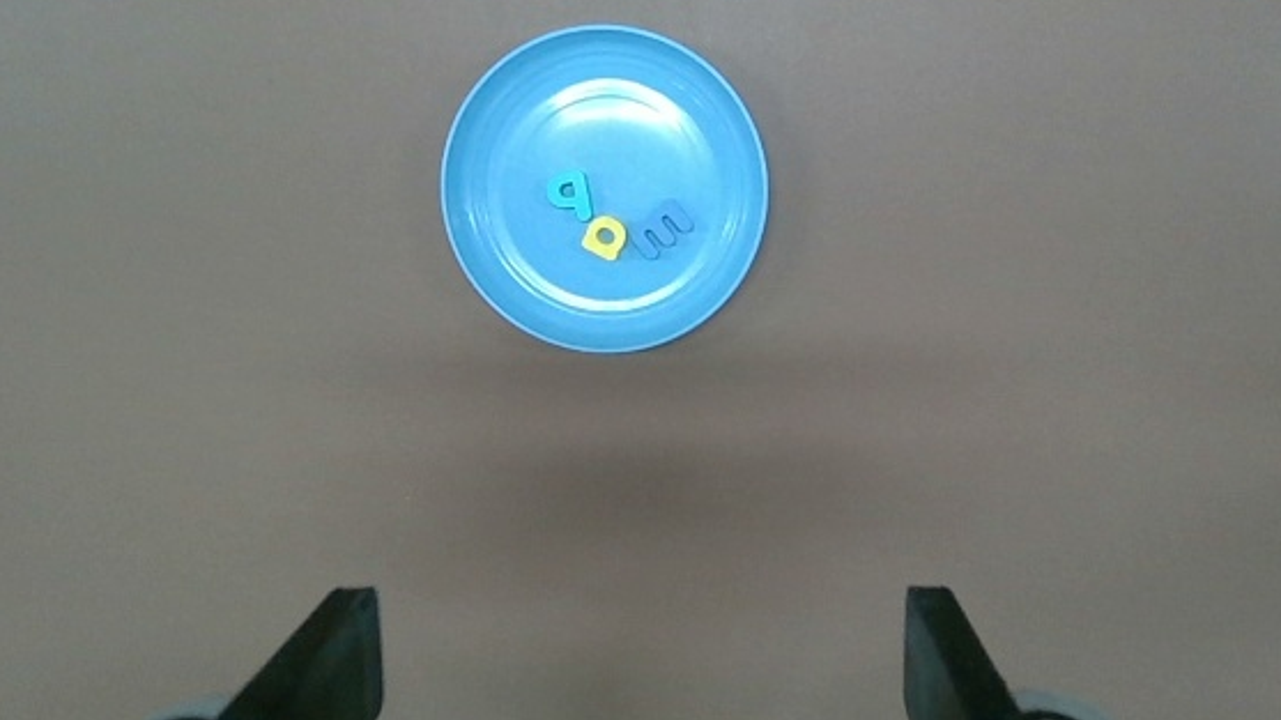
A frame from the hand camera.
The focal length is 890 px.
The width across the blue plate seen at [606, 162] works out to 19.7 cm.
